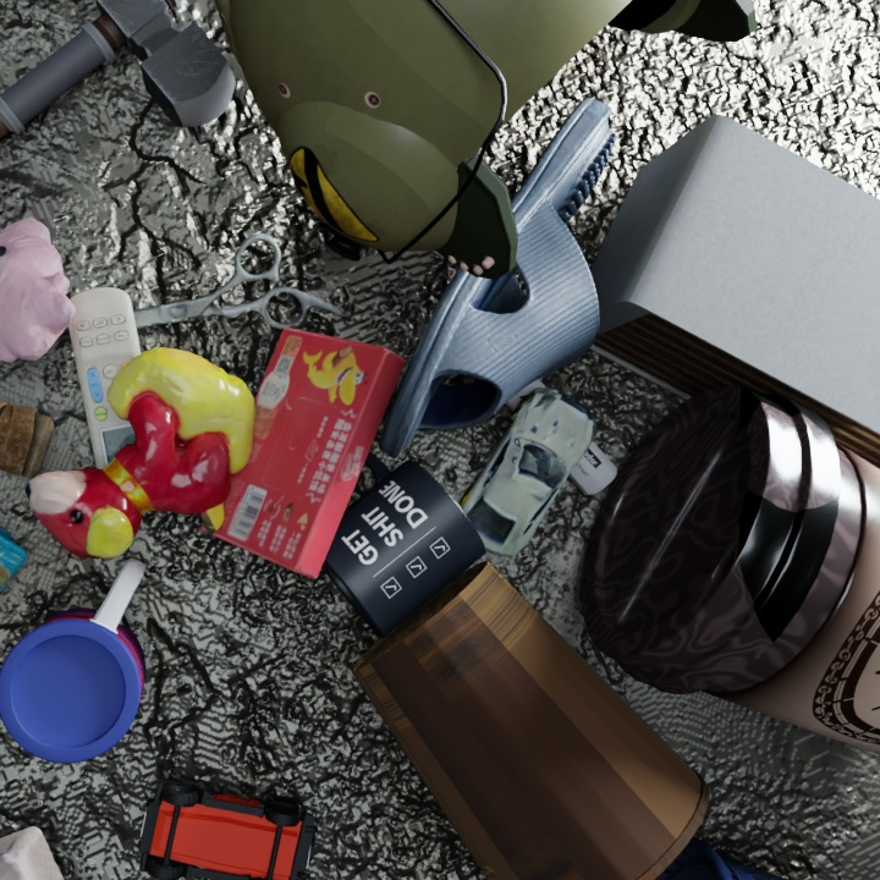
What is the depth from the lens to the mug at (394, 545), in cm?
65.7
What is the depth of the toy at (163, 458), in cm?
63.4
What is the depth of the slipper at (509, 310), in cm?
63.4
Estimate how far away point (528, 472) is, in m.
0.65
